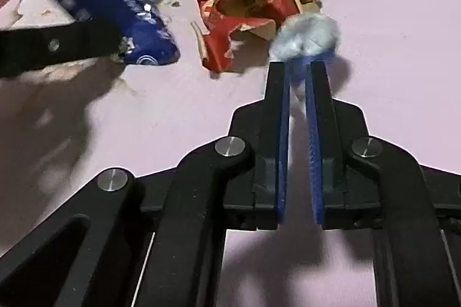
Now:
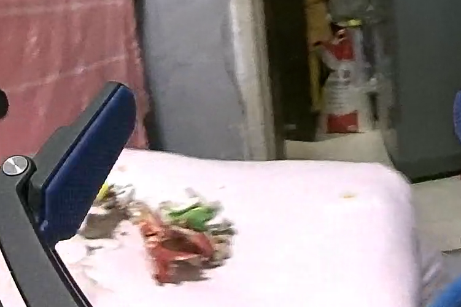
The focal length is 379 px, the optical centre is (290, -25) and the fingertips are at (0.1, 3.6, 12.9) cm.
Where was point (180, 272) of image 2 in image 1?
[245, 51]
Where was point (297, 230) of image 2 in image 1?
out of view
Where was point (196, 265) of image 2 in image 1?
[269, 38]
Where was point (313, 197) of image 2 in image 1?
out of view
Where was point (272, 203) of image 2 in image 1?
out of view
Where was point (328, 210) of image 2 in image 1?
out of view
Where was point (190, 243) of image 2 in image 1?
[263, 3]
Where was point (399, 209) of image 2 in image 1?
out of view
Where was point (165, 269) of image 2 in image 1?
[223, 48]
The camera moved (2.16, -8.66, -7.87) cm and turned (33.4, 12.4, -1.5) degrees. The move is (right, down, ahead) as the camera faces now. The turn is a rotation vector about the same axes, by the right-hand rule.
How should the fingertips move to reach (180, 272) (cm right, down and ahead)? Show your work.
In image 1: (245, 51)
Lens distortion: too large to triangulate
Depth by eye ≈ 20.8 cm
Right of the camera ≈ -8.2 cm
Down from the camera ≈ 22.1 cm
From the fingertips = (right, down, depth) - fingertips = (-8.2, 22.1, 20.8) - (0.1, 3.6, 12.9) = (-8.3, 18.5, 7.9) cm
Between the fingers? no
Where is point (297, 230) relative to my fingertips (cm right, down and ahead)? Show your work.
In image 1: out of view, so can't triangulate
Depth by eye ≈ 26.7 cm
Right of the camera ≈ 0.6 cm
Down from the camera ≈ 21.5 cm
From the fingertips = (right, down, depth) - fingertips = (0.6, 21.5, 26.7) - (0.1, 3.6, 12.9) = (0.5, 17.9, 13.8) cm
Between the fingers? no
